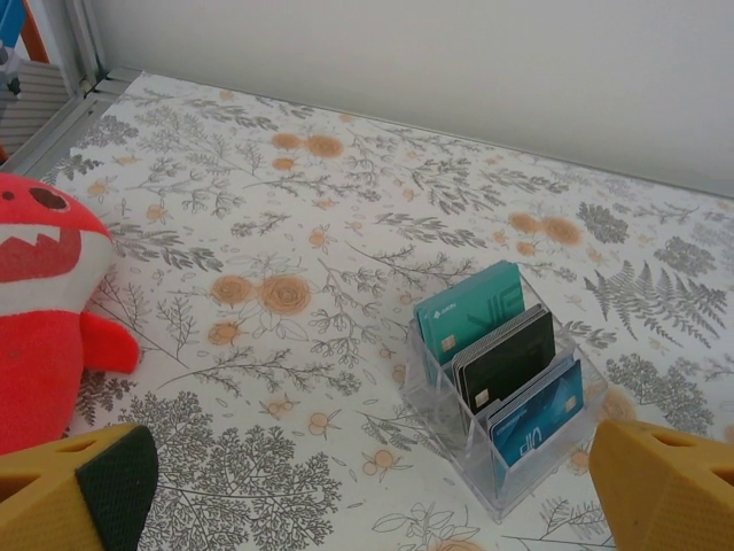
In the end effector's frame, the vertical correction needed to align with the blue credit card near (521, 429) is 13 centimeters down.
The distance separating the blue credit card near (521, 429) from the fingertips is 21 centimeters.
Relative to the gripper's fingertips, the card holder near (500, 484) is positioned 8 centimeters to the right, 15 centimeters down and 11 centimeters forward.
